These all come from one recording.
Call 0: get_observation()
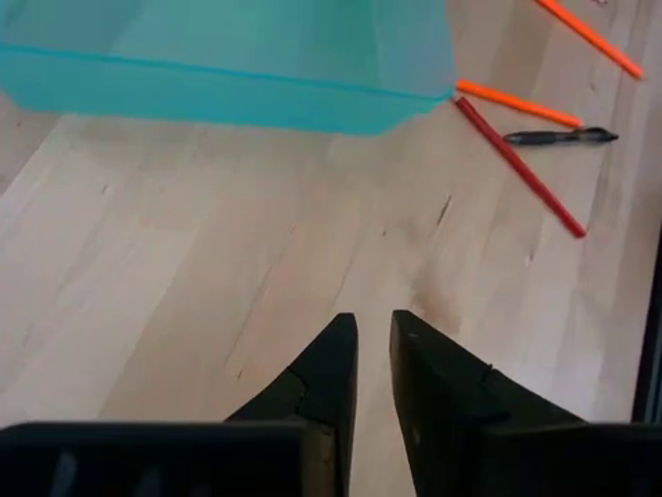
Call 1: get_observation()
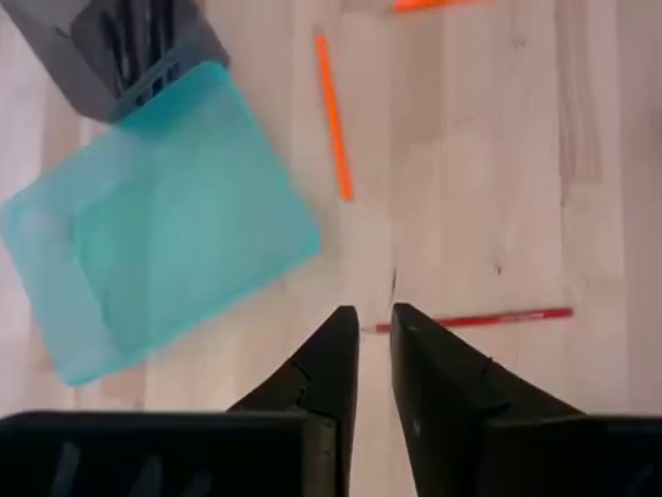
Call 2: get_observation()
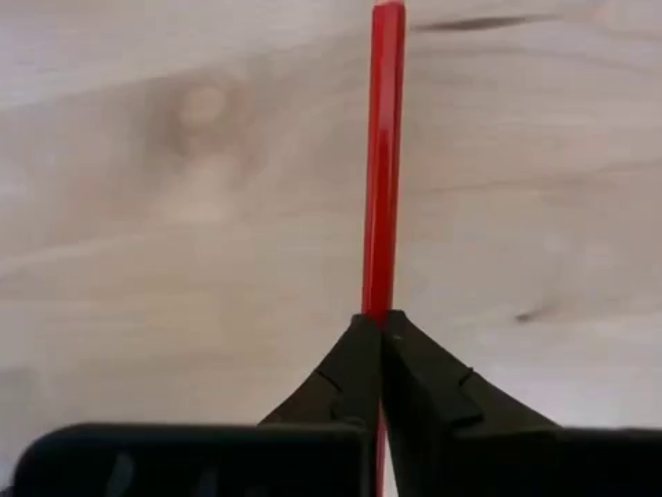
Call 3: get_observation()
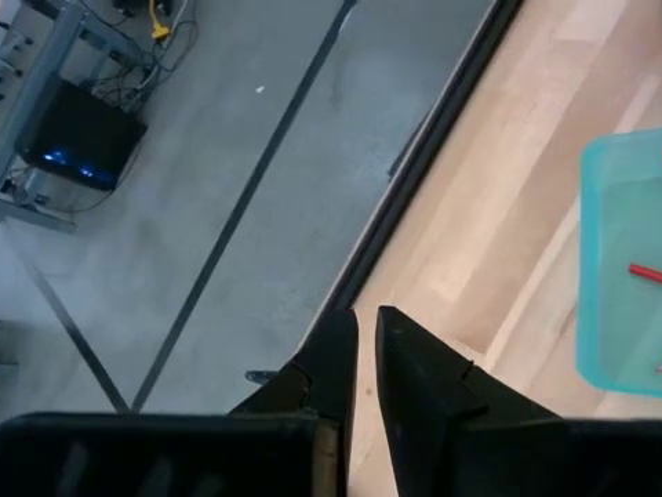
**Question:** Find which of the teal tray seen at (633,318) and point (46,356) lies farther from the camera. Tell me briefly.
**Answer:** I think point (46,356).

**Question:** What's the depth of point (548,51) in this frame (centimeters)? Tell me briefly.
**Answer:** 46.2 centimeters or so.

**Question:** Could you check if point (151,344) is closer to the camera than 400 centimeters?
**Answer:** Yes.

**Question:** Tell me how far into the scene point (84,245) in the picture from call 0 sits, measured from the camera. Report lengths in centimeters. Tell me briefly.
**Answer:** Approximately 23.9 centimeters.

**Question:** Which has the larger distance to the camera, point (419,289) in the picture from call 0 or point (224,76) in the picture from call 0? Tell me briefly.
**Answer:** Point (419,289) in the picture from call 0 is further away.

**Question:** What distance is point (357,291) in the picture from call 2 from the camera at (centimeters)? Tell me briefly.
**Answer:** I'd estimate 15.2 centimeters.

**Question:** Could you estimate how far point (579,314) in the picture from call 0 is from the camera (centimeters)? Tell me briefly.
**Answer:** I'd say 37.3 centimeters.

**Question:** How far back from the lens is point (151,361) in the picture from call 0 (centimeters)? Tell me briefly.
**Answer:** About 24.1 centimeters.

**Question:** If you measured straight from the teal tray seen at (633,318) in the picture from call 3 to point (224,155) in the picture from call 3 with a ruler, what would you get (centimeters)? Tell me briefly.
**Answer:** Looks like 201.0 centimeters.

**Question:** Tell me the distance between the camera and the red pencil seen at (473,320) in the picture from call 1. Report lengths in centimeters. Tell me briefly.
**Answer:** Estimated at 38.1 centimeters.

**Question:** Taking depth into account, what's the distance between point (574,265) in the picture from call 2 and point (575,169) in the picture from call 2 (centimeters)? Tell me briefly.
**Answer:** 3.1 centimeters

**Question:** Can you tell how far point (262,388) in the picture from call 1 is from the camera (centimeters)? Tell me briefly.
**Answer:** That's 6.7 centimeters.

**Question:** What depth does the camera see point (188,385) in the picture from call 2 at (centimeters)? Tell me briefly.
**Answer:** Looks like 17.5 centimeters.

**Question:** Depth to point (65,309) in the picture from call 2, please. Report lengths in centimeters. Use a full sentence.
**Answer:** The camera is 16.9 centimeters from point (65,309) in the picture from call 2.

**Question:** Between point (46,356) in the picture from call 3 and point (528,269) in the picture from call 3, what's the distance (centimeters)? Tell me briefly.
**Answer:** 288.6 centimeters or so.

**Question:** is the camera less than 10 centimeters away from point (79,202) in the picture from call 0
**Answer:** No.

